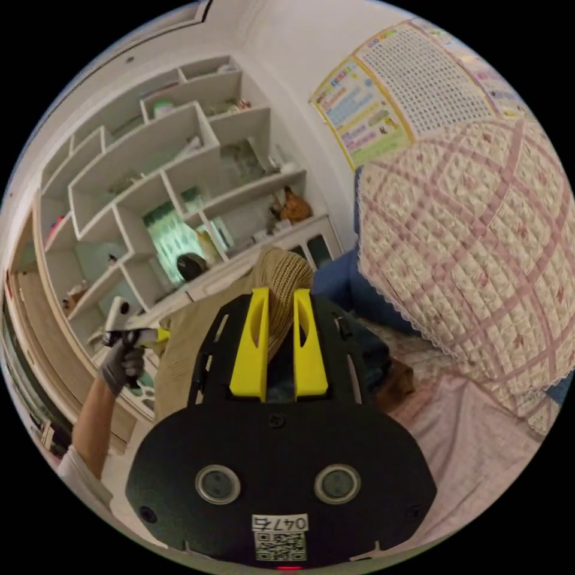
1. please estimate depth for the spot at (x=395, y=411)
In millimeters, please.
271 mm
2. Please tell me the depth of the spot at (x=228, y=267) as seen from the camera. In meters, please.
0.808 m
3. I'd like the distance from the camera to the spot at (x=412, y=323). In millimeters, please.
357 mm
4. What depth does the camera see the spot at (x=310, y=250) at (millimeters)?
953 mm
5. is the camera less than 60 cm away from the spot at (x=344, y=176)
no
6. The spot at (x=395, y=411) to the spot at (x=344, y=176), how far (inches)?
42.3 in
